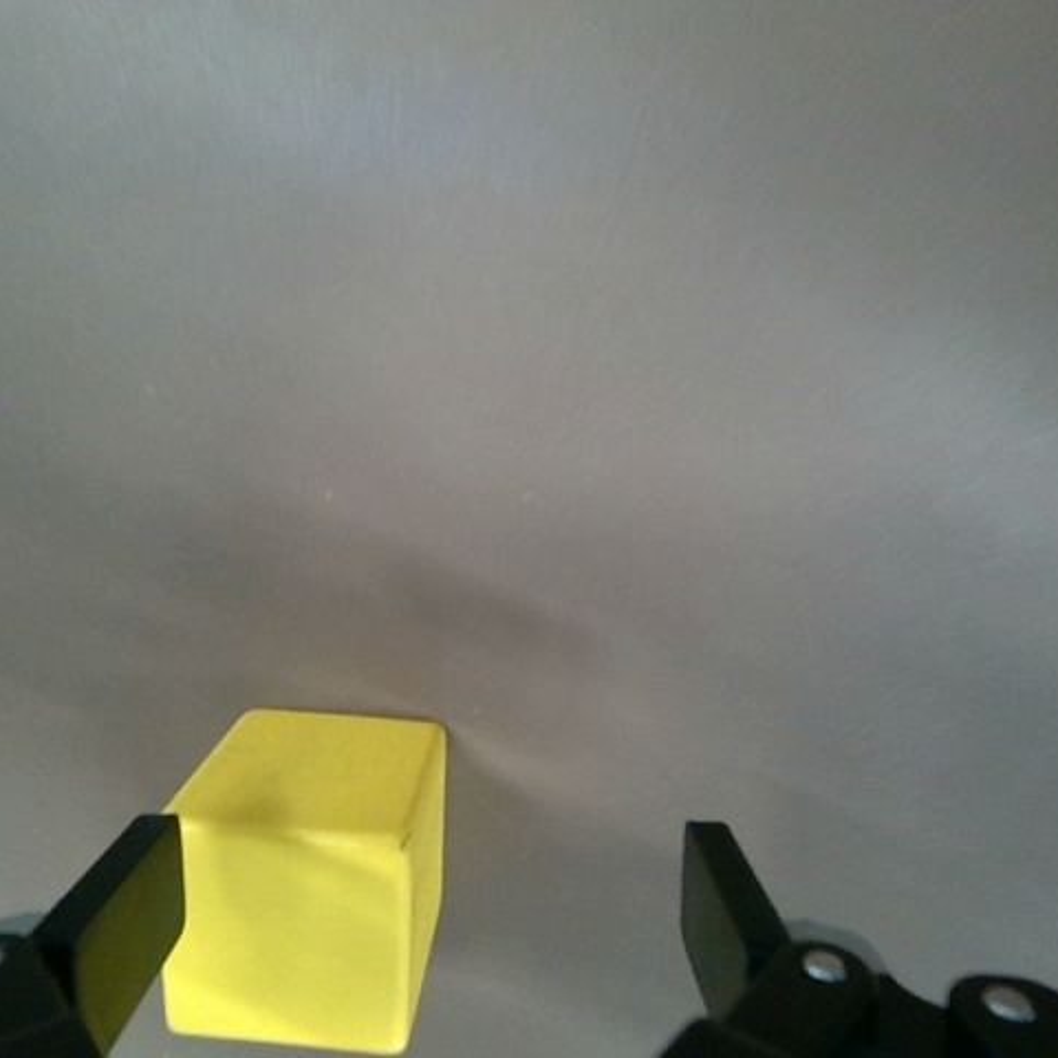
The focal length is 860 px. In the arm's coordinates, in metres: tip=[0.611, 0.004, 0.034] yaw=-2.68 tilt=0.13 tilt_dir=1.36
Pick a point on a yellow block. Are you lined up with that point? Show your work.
Yellow block: pixel (311, 810)
Going straight down, the gripper lands at: (452, 795)
Gap right in the image ≈ -0.024 m
Gap up in the image ≈ 0.008 m
Image right, in the arm's axes = (cos(yaw), sin(yaw)) = (cos(-2.68), sin(-2.68)) = (-0.895, -0.445)
Image up, in the arm's axes = (-sin(yaw), cos(yaw)) = (0.445, -0.895)
Move = gap right × image right + gap up × image up = -0.024 × (-0.895, -0.445) + 0.008 × (0.445, -0.895) = (0.025, 0.004) m
New position = tip + move = (0.611, 0.004) + (0.025, 0.004) = (0.636, 0.008) m
Distance to move = √(0.025² + 0.004²) = 0.025 m
Lined up (within 0.02 m)? 0.025 ≥ 0.02, so no
